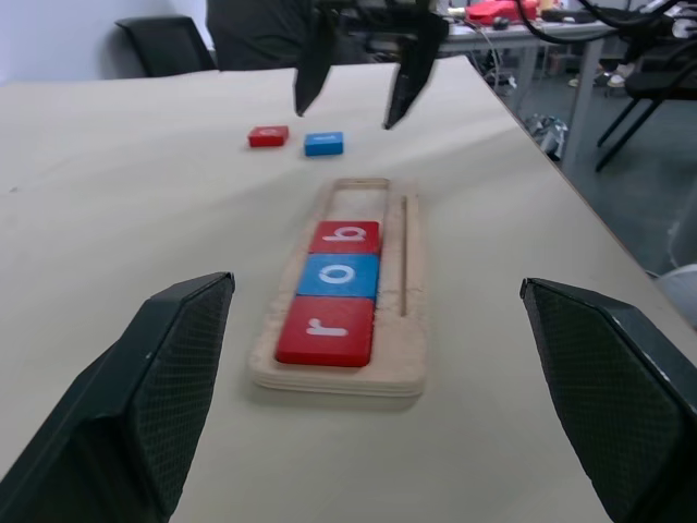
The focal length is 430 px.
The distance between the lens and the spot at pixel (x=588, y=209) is 0.233 meters.
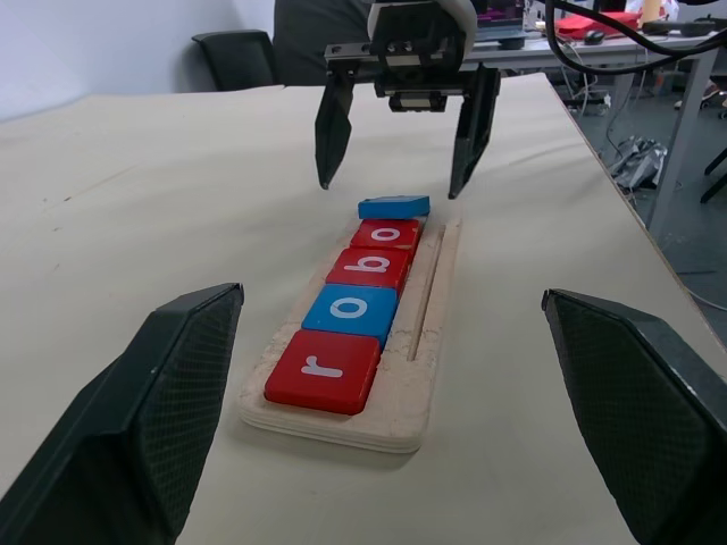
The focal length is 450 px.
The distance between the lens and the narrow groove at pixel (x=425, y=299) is 0.174 meters.
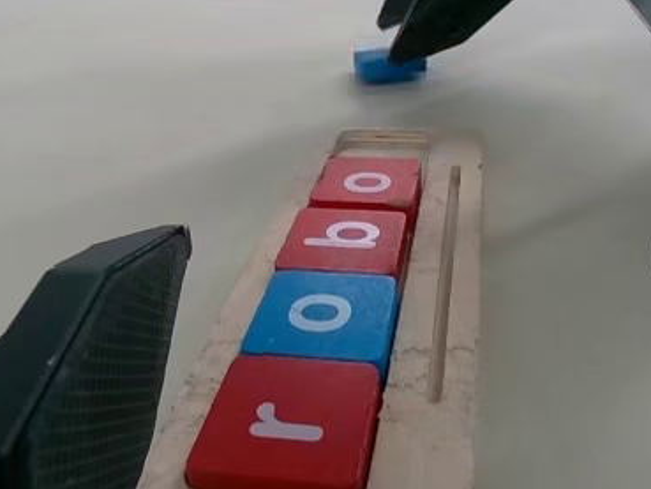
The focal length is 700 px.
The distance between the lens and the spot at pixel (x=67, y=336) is 0.067 meters.
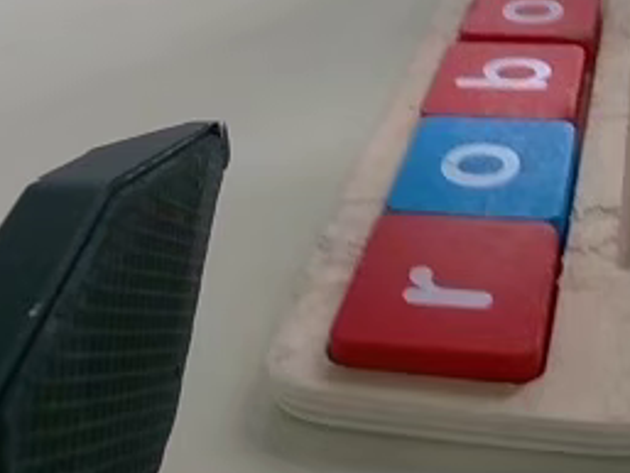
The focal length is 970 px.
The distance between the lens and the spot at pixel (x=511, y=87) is 0.185 meters.
